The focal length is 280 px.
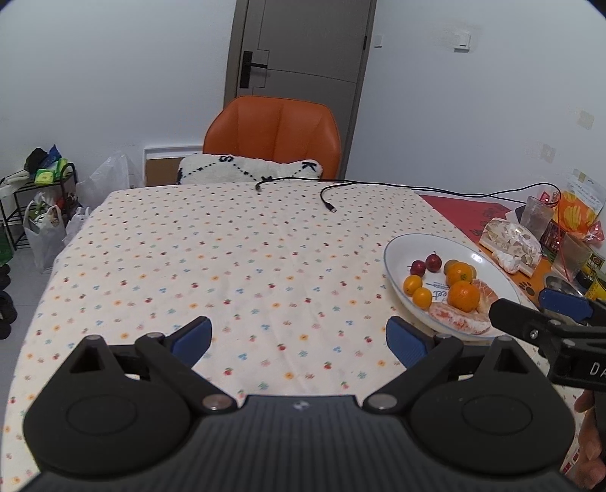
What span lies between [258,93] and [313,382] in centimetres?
169.2

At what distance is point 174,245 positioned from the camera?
0.36 metres

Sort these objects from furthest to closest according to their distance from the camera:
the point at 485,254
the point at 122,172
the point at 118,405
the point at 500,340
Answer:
the point at 122,172
the point at 485,254
the point at 500,340
the point at 118,405

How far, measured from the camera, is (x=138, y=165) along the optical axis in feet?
4.85

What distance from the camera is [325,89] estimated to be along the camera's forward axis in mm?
1604

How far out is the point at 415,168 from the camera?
1.30 m

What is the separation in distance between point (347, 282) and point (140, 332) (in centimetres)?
24.6

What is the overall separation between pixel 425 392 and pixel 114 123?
1890mm

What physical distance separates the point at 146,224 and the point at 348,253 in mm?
313

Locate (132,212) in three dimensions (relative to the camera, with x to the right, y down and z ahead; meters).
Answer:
(-0.288, -0.069, 0.418)

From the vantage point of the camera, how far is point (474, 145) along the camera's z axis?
93.3 centimetres

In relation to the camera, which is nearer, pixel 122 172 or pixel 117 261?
pixel 117 261

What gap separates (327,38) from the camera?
139.2 cm

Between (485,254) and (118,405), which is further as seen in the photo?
(485,254)

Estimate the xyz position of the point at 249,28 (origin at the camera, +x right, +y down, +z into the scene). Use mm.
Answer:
(-303, -1308, 1236)

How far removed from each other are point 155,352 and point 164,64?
69.51 inches

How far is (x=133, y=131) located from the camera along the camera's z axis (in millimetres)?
1382

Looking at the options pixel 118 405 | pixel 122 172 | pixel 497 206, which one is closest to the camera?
pixel 118 405

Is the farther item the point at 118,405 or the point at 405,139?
the point at 405,139

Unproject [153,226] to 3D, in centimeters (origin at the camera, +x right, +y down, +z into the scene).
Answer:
(-22.8, -4.0, 39.2)

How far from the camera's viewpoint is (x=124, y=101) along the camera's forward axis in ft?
4.12

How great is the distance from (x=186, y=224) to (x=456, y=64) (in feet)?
4.19

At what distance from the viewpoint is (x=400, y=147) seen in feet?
4.57
